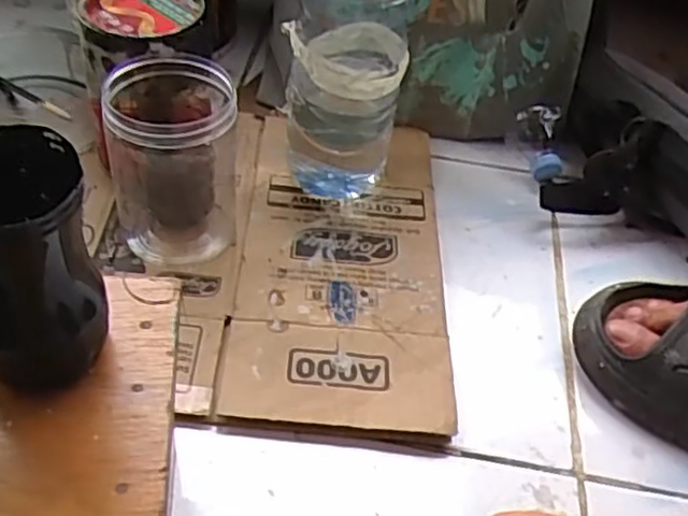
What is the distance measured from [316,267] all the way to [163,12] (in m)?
0.222

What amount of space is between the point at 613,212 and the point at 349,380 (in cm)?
29.4

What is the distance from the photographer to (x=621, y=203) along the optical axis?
2.057ft

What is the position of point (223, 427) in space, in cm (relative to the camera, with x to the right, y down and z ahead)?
(-7.5, 10.6, 45.3)

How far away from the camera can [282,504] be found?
1.408ft

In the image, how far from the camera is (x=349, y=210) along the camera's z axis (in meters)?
0.607

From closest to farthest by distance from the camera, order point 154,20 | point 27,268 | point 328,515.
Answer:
point 27,268 → point 328,515 → point 154,20

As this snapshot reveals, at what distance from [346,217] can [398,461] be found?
0.217 metres

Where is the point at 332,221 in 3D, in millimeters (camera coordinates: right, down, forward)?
(-9, -29, 591)

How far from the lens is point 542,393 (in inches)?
20.01

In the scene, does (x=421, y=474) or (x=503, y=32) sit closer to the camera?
(x=421, y=474)

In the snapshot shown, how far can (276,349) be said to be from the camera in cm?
49.4

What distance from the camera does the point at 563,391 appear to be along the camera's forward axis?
510 mm

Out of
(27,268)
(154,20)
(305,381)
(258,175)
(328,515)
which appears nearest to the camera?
(27,268)

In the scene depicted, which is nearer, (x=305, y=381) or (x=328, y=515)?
(x=328, y=515)

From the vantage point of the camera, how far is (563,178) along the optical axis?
0.666 metres

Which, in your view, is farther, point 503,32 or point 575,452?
point 503,32

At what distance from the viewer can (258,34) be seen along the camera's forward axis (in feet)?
2.645

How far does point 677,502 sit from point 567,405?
0.085 m

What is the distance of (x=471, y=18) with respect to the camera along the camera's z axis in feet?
1.999

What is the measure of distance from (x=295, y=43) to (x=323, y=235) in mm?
148

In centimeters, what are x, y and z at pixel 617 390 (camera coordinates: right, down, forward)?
(18.1, 8.8, 49.9)

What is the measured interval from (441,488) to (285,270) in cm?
19.5
